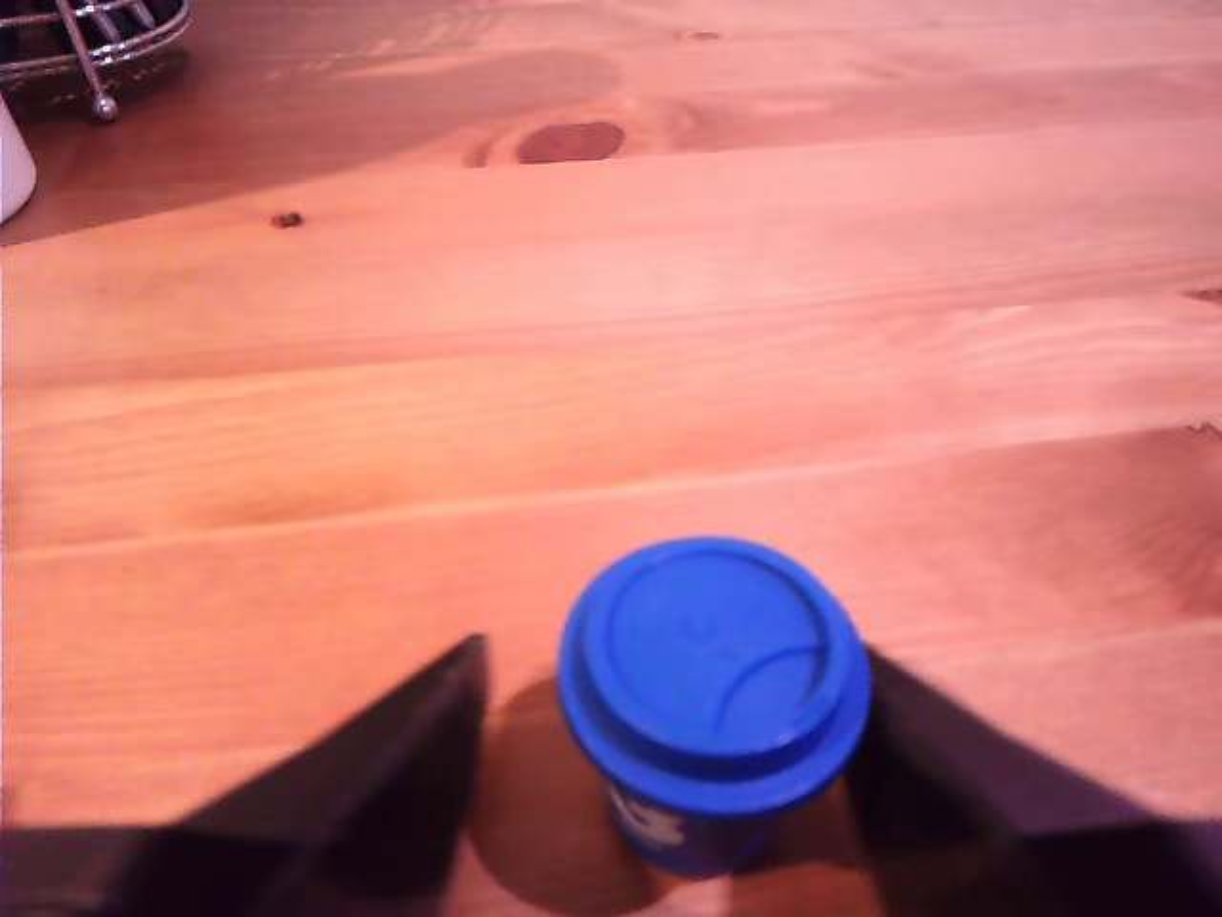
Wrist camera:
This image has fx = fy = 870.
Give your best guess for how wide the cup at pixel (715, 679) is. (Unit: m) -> The cup at pixel (715, 679) is roughly 0.034 meters across.
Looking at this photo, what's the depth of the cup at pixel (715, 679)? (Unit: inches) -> Relative to the camera, the cup at pixel (715, 679) sits at a depth of 3.7 inches.
